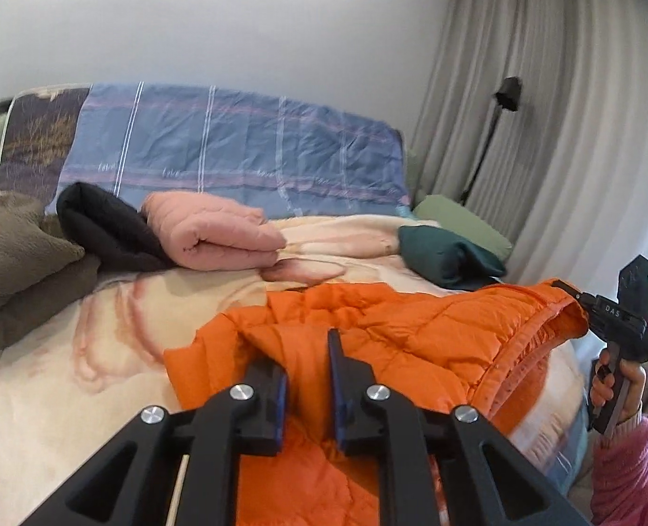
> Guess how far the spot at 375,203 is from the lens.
approx. 51.2 in
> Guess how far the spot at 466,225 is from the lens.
approx. 48.1 in
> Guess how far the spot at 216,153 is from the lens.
approx. 39.5 in
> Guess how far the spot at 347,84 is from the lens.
approx. 52.2 in
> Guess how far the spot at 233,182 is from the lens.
approx. 40.0 in
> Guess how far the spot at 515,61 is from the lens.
approx. 38.0 in
